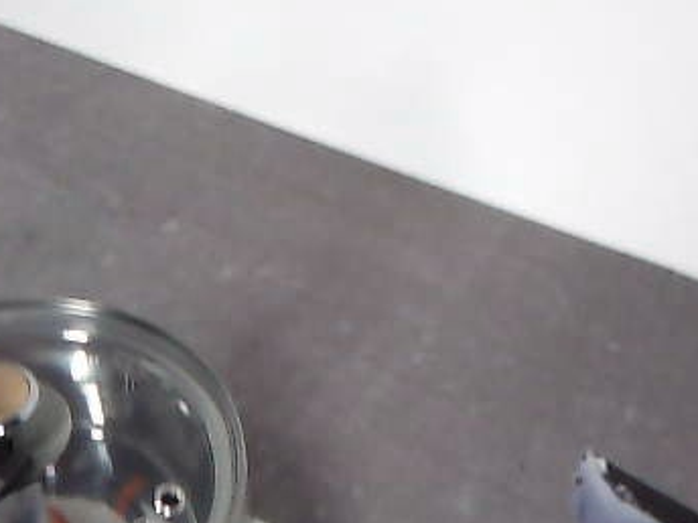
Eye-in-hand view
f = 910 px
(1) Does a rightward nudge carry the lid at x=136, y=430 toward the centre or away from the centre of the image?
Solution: toward the centre
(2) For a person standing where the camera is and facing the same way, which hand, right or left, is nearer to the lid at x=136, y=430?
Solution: left
